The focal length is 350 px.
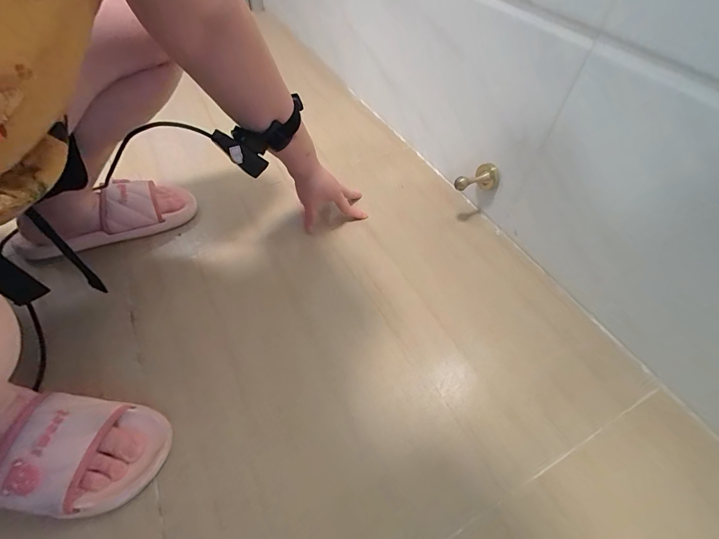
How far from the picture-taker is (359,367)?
0.46m

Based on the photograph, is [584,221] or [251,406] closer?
[251,406]

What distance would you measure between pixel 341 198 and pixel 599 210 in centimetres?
36.7

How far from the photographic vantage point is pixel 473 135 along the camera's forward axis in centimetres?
58.7

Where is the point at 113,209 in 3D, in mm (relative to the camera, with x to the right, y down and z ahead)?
(-383, -94, 545)

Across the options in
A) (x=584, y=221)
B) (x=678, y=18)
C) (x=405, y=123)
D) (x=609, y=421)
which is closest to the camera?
(x=678, y=18)

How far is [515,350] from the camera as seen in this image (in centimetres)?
48.1

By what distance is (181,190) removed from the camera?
631mm

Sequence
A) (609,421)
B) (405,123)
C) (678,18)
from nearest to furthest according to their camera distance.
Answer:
(678,18), (609,421), (405,123)

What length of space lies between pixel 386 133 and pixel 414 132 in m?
0.10

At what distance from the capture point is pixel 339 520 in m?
0.35

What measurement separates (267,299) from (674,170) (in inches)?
19.19

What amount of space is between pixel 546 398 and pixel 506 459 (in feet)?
0.32

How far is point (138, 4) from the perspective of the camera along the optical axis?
0.982ft

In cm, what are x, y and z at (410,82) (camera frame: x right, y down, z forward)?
(9.9, -36.2, 67.7)

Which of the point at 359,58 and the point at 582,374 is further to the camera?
the point at 359,58

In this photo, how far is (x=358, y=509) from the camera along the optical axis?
0.36m

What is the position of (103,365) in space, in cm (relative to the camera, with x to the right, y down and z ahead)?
(-32.4, 12.2, 44.4)

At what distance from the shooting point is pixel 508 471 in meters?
0.39

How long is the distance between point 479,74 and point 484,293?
0.34 m

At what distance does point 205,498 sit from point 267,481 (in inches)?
2.46

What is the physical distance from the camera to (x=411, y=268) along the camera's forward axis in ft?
1.85
